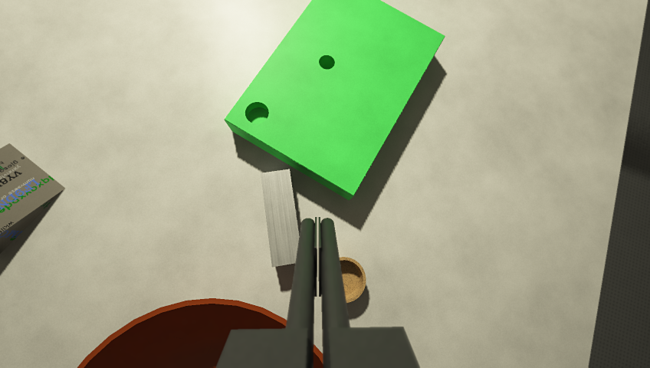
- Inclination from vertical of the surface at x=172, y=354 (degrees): 59 degrees
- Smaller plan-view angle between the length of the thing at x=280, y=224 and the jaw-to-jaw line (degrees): 81 degrees
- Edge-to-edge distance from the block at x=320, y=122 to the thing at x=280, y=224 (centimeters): 0.6 cm
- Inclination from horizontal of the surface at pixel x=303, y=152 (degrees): 0 degrees
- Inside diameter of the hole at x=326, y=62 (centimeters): 1.3 cm
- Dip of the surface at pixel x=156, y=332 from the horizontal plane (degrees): 52 degrees
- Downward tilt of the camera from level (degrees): 78 degrees
